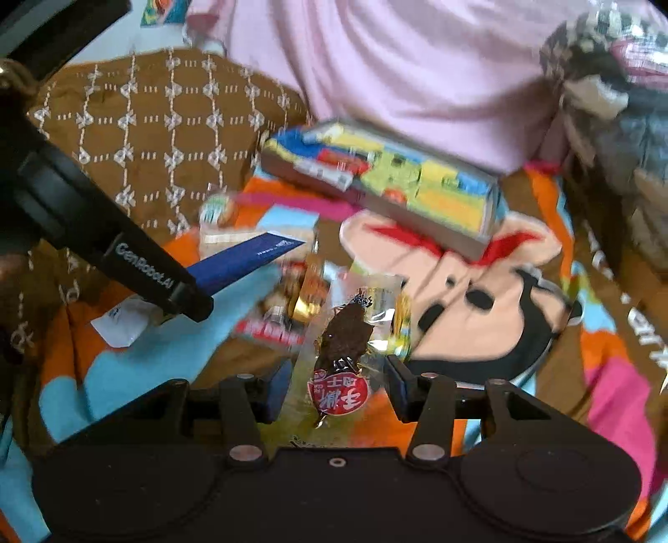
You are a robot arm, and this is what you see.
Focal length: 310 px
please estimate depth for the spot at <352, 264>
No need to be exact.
37 centimeters.

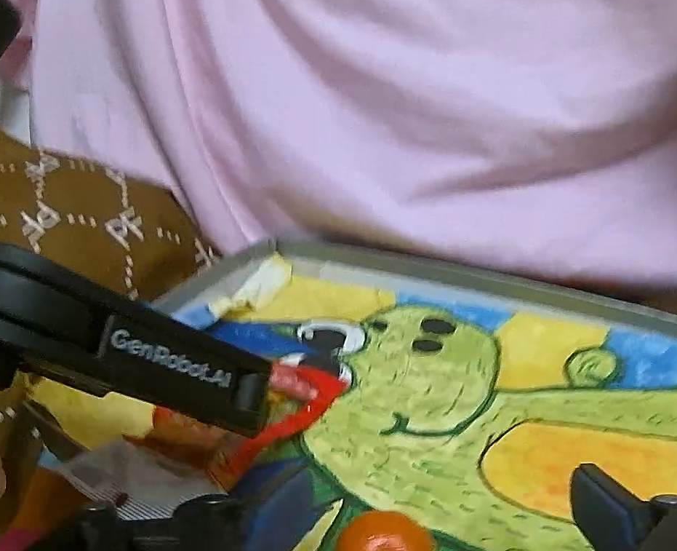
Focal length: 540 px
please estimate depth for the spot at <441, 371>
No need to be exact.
32 centimeters.

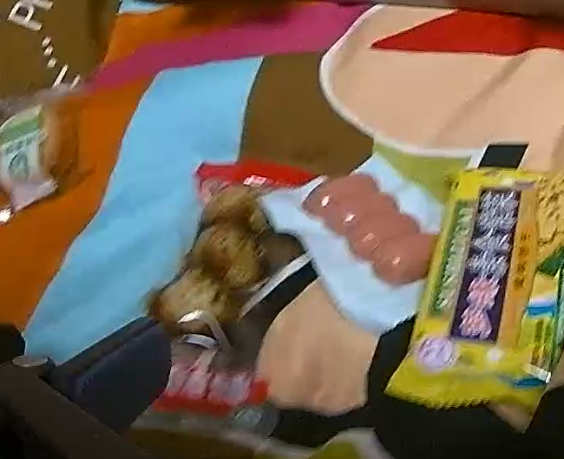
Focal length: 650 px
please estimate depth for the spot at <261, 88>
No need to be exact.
31 centimeters.

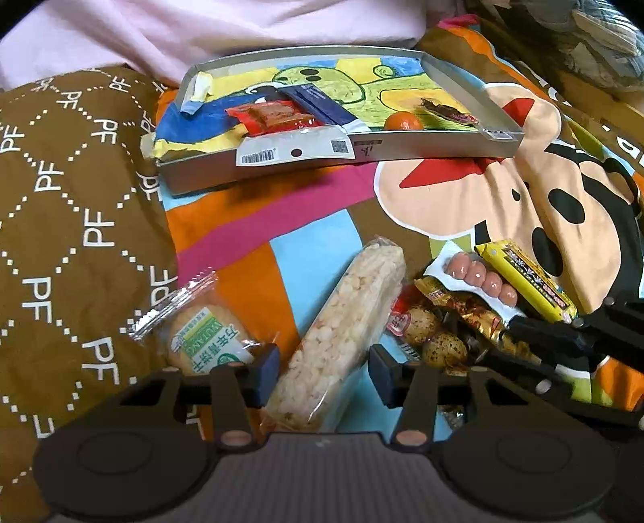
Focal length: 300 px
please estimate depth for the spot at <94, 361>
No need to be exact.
14 centimeters.

